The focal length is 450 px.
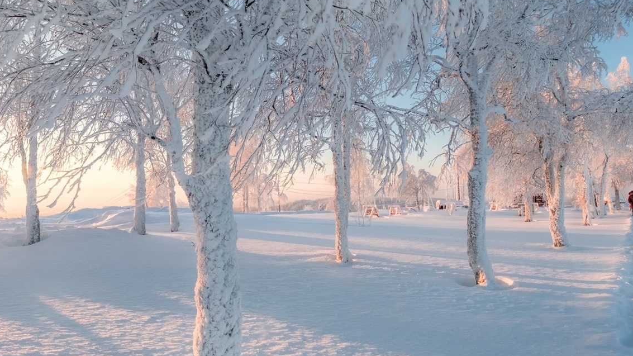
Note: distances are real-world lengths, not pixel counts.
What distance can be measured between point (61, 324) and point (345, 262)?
6.99 meters

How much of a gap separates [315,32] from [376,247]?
13.8m

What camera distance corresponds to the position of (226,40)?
3.51 meters

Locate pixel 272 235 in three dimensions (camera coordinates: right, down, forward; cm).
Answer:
(-190, 235, 1832)

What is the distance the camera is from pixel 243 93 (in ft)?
11.9

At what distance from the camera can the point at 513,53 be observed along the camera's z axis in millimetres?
9922

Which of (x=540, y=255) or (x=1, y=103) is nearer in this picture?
(x=1, y=103)

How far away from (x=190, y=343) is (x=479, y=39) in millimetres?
7540

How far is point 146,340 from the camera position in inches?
229

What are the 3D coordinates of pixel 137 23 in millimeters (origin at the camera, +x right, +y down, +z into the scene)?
(-1236, -1057, 2981)

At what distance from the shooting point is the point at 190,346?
570cm

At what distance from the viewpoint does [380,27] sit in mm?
3320

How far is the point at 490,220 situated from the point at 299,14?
2822 centimetres

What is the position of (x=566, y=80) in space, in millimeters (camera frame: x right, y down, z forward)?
(7410, -2922, 14763)

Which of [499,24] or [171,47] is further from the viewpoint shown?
[499,24]

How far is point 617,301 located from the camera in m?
7.69

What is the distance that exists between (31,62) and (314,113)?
2759mm

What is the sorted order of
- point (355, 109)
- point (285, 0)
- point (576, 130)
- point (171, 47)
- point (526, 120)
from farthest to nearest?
point (576, 130), point (526, 120), point (355, 109), point (171, 47), point (285, 0)

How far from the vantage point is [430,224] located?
25349 millimetres

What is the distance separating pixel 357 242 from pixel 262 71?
47.8 ft

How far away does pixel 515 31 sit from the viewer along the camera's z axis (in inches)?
339

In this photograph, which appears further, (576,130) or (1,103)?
(576,130)

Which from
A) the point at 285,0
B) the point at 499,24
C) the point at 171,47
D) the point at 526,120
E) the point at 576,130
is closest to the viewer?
the point at 285,0
